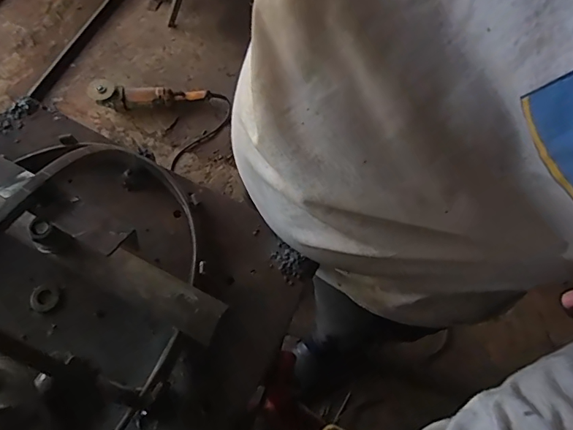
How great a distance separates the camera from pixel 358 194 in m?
0.244

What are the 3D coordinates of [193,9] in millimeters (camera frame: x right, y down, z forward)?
(-337, -738, 1560)

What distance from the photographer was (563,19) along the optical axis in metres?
0.154

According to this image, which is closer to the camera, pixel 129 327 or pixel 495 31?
pixel 495 31

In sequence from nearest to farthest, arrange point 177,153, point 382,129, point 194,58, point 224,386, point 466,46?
point 466,46 < point 382,129 < point 224,386 < point 177,153 < point 194,58

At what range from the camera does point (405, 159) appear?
0.226m

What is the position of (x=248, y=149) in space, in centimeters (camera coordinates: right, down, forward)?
(-2.7, -4.5, 30.4)

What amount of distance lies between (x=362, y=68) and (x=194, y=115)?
1.238m

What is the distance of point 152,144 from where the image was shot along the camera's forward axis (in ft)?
4.413

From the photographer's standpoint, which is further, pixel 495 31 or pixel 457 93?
pixel 457 93

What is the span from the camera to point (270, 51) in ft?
0.802

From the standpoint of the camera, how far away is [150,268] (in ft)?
1.055

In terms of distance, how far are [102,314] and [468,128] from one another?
299 mm

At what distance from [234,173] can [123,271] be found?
1.040m

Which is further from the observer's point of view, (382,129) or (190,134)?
(190,134)

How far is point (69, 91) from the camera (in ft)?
4.684

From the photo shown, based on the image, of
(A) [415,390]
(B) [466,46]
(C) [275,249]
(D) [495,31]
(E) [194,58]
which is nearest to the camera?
(D) [495,31]

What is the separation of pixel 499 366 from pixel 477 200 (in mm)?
1049

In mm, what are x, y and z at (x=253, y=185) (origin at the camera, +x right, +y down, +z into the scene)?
(-24, -22, 323)

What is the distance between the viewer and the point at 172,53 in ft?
4.925

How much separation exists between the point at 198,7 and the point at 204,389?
1.545m

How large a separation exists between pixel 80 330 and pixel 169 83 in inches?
48.80

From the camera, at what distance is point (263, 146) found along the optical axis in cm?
26.2
